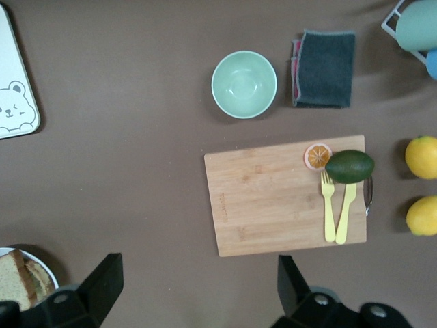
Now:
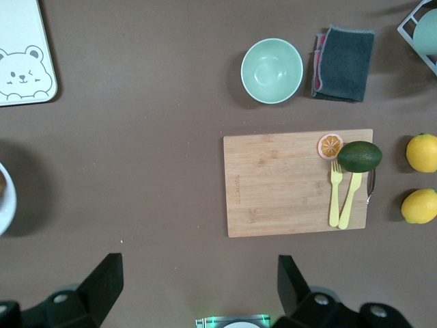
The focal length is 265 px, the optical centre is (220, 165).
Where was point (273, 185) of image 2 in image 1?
[260, 201]
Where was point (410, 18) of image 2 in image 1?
[394, 12]
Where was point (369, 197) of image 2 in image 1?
[367, 208]
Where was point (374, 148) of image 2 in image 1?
[364, 157]
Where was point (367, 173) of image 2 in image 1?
[362, 183]
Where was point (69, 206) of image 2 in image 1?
[62, 231]
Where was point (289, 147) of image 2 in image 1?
[274, 160]
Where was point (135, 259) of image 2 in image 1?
[129, 281]
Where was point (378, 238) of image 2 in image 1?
[383, 251]
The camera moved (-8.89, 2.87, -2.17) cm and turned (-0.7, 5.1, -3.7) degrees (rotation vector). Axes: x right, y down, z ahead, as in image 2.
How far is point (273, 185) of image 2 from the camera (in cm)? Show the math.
In image 1: (260, 201)
Lens distortion: small
With the camera's turn undone = (260, 201) rotated by (0.7, -5.1, 3.7) degrees = (234, 199)
Parallax in x = 234 - 273 = -39 px
Pixels from centre = 234 - 220 = 14 px
Depth = (focal length × move right - pixels from centre × move ahead) / parallax = (265 × (-8.89) - 14 × (-2.17)) / (-39) = (-2355.85 - (-30.38)) / (-39) = -2325.47 / (-39) = 59.6 cm
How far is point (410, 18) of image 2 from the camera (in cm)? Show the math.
In image 1: (394, 12)
Lens distortion: small
With the camera's turn undone = (394, 12) rotated by (0.7, -5.1, 3.7) degrees = (372, 26)
Parallax in x = 372 - 410 = -38 px
Pixels from centre = 372 - 220 = 152 px
Depth = (focal length × move right - pixels from centre × move ahead) / parallax = (265 × (-8.89) - 152 × (-2.17)) / (-38) = (-2355.85 - (-329.84)) / (-38) = -2026.01 / (-38) = 53.3 cm
